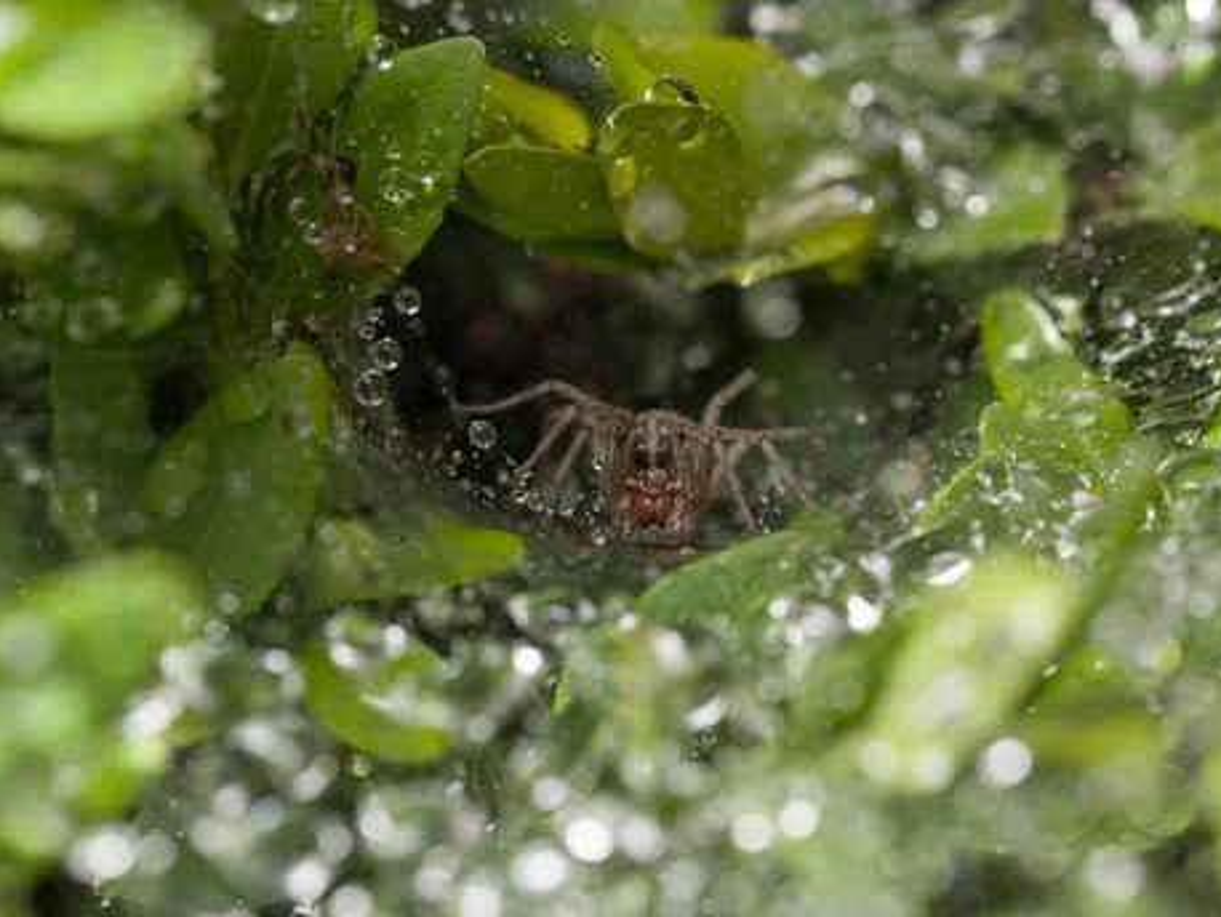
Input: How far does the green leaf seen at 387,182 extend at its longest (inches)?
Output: 0.8 in.
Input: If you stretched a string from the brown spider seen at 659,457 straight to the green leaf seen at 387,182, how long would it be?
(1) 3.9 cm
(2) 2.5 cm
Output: 1
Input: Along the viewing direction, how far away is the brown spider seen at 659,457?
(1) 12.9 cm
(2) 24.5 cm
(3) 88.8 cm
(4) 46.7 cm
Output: 1
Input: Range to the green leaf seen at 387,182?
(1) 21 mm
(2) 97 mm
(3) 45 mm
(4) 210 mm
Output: 2
